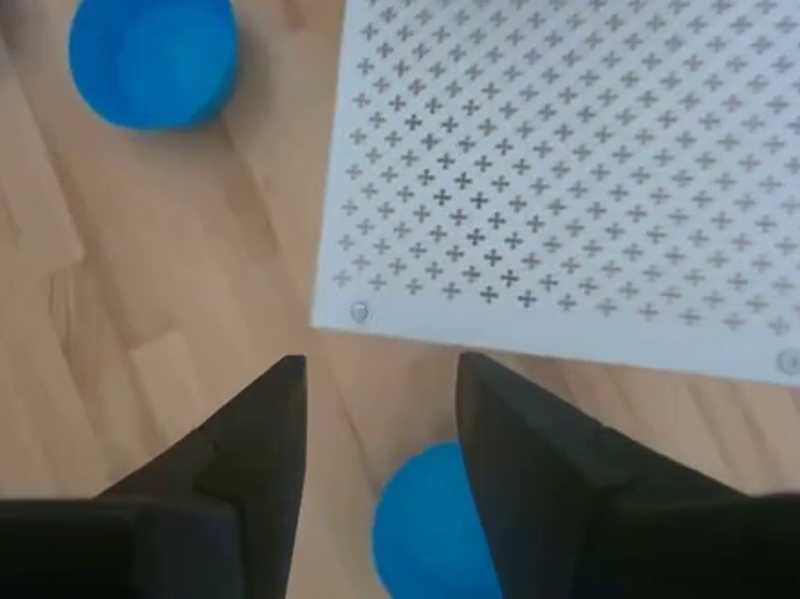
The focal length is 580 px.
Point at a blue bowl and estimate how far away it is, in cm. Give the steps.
Pixel: (152, 27)
Opposite edges: (71, 41), (235, 41)
Size in pixels = 235 - 71 = 164 px
True size ~ 11.1 cm
Distance = focal length * true size / size in pixels = 580 * 11.1 / 164 = 39.3 cm
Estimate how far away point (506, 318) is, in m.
0.247
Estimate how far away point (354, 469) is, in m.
0.394
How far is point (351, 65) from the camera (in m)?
0.263
